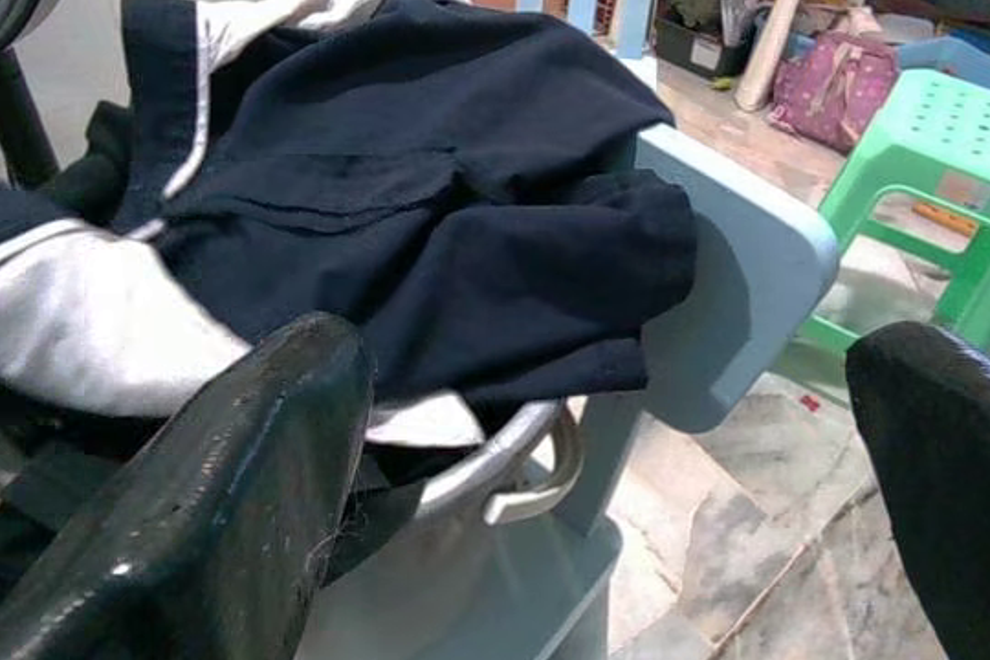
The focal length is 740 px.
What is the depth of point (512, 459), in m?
0.331
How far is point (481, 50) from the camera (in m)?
0.437
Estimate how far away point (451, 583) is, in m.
0.499
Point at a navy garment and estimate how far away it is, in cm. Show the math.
Pixel: (404, 180)
Edge pixels: (130, 184), (687, 206)
Apparent span = sqrt((687 - 130)**2 + (206 - 184)**2) = 557 px
Actual span ~ 29.7 cm
Distance from the camera = focal length * actual span / apparent span = 740 * 29.7 / 557 = 39.5 cm
